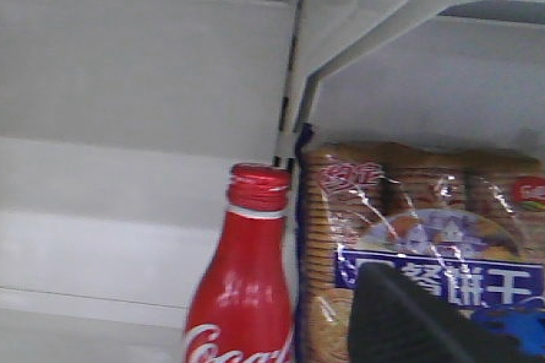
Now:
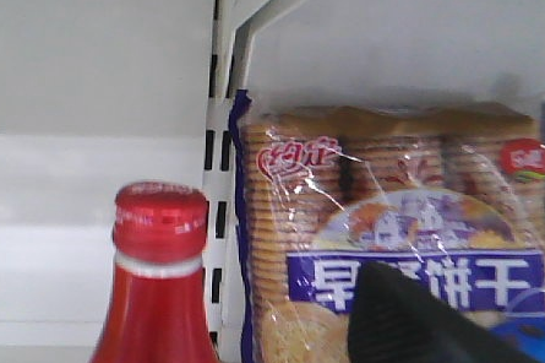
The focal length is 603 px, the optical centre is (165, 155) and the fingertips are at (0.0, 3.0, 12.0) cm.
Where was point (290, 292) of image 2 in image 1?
[336, 281]
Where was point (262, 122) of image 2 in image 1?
[322, 148]
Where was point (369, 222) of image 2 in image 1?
[402, 231]
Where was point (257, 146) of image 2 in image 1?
[316, 167]
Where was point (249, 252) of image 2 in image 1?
[304, 250]
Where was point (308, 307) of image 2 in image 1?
[349, 293]
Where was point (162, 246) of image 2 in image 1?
[259, 198]
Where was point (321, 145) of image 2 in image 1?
[368, 168]
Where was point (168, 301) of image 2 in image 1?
[259, 234]
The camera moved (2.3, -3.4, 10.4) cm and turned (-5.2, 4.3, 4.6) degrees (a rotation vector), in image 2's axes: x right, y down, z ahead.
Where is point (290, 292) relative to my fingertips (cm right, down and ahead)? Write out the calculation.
Match in image 1: (336, 281)
Lens distortion: small
Corrected for the turn = (336, 281) rotated by (5.2, -4.3, -4.6) degrees = (293, 211)
Disparity in y = 211 - 292 = -81 px
Pixels from centre = 211 - 155 = 56 px
Depth = (focal length · move down - pixels from centre · move ahead) / disparity = (603 · (-3.4) - 56 · 10.4) / (-81) = (-2050.2 - 582.4) / (-81) = -2632.6 / (-81) = 32.5 cm
Right of the camera = (x - centre x) · depth / focal length = (290 - 165) · 32.5 / 603 = 6.7 cm
Down from the camera = (y - centre y) · depth / focal length = (292 - 155) · 32.5 / 603 = 7.4 cm
Offset = (right, down, depth) - fingertips = (6.7, 7.4, 32.5) - (0.0, 3.0, 12.0) = (6.7, 4.4, 20.5) cm
Between the fingers? no
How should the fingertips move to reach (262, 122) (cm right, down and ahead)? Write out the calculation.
Match in image 1: (322, 148)
Lens distortion: small
Corrected for the turn = (322, 148) rotated by (5.2, -4.3, -4.6) degrees = (272, 83)
Disparity in y = 83 - 122 = -39 px
Pixels from centre = 83 - 155 = -72 px
Depth = (focal length · move down - pixels from centre · move ahead) / disparity = (603 · (-3.4) - (-72) · 10.4) / (-39) = (-2050.2 - (-748.8)) / (-39) = -1301.4 / (-39) = 33.4 cm
Right of the camera = (x - centre x) · depth / focal length = (262 - 165) · 33.4 / 603 = 5.4 cm
Down from the camera = (y - centre y) · depth / focal length = (122 - 155) · 33.4 / 603 = -1.8 cm
Offset = (right, down, depth) - fingertips = (5.4, -1.8, 33.4) - (0.0, 3.0, 12.0) = (5.4, -4.8, 21.4) cm
Between the fingers? no
